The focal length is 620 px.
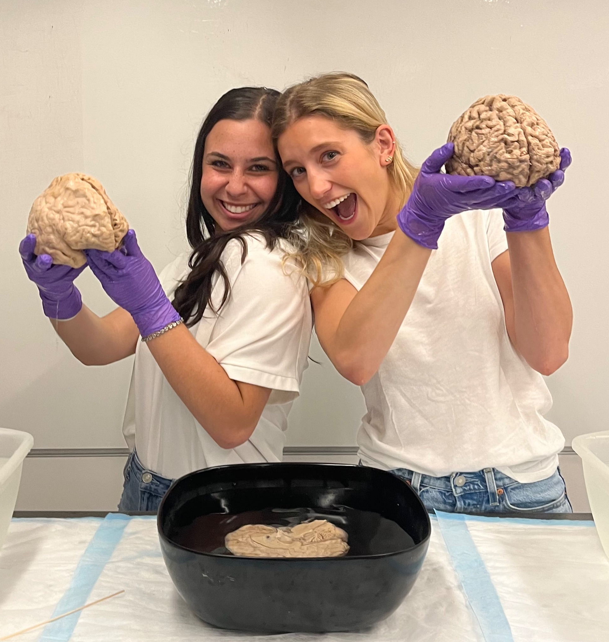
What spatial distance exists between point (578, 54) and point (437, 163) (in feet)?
4.28

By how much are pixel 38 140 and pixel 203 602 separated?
178 centimetres

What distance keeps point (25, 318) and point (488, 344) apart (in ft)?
5.21

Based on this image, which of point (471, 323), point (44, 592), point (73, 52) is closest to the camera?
point (44, 592)

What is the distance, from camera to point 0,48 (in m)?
2.04

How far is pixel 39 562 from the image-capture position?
0.99 metres

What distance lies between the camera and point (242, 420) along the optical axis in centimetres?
134

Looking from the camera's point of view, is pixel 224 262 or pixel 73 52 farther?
pixel 73 52

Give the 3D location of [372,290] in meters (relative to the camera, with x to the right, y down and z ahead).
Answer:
(0.13, -0.06, 1.23)

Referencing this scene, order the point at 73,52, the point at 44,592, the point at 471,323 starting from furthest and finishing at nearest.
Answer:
the point at 73,52 > the point at 471,323 > the point at 44,592

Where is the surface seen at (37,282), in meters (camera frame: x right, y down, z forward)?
(-0.52, -0.08, 1.22)

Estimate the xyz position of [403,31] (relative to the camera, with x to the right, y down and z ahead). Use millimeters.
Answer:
(328, -956, 2059)

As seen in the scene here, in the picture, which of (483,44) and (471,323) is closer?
(471,323)

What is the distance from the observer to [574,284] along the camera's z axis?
2157mm

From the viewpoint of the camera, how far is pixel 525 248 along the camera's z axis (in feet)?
3.95

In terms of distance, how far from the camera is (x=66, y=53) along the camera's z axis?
204 centimetres

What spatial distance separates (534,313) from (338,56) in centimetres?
122

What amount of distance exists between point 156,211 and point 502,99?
136cm

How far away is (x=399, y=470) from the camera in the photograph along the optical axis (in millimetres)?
1368

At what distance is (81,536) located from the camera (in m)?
1.07

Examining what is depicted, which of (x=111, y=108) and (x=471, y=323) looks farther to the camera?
(x=111, y=108)

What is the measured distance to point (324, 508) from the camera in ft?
3.51

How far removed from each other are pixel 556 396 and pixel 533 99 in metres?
1.03
